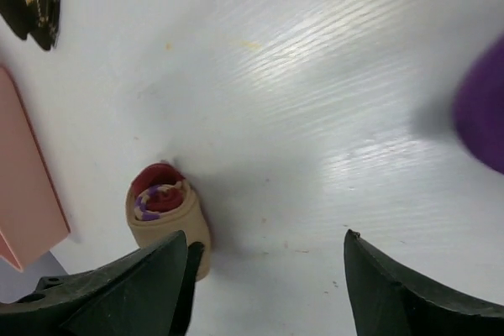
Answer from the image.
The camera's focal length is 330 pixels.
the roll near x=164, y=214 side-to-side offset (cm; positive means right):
-9
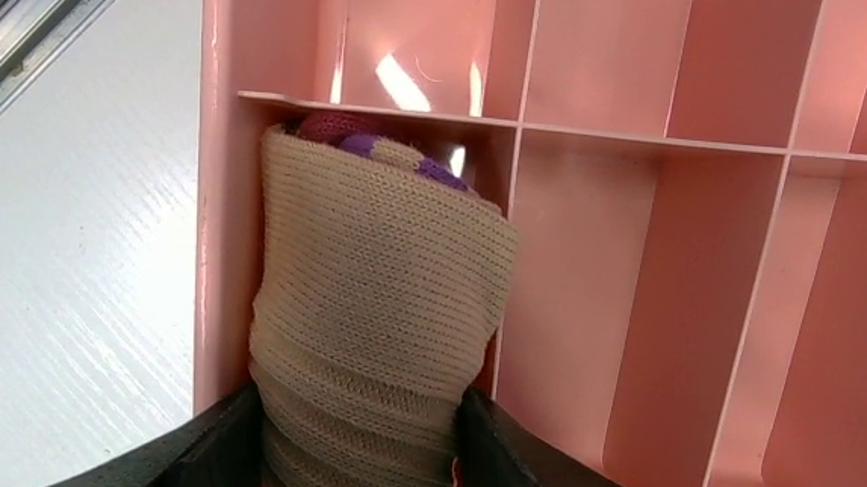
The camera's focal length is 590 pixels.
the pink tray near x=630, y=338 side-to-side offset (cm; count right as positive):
9
